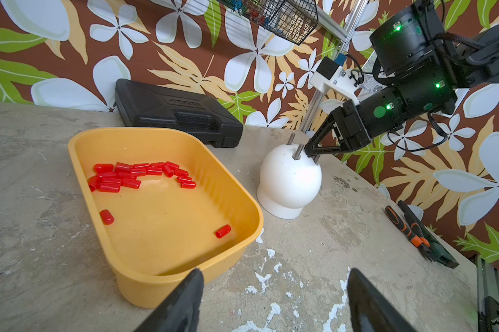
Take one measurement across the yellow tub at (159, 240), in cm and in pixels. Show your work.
Real size ≈ 16.4 cm
Opposite edges: (95, 229), (229, 172)
Size in the image = √((229 − 95)² + (229 − 172)²) = 146 px
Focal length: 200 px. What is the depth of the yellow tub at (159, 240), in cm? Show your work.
Depth = focal length × real size / size in the image = 200 × 16.4 / 146 = 22.5 cm
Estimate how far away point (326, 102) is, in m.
0.90
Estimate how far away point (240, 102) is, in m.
0.68
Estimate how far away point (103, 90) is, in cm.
43.9
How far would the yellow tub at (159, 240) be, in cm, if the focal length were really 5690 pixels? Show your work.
Depth = focal length × real size / size in the image = 5690 × 16.4 / 146 = 639.2 cm
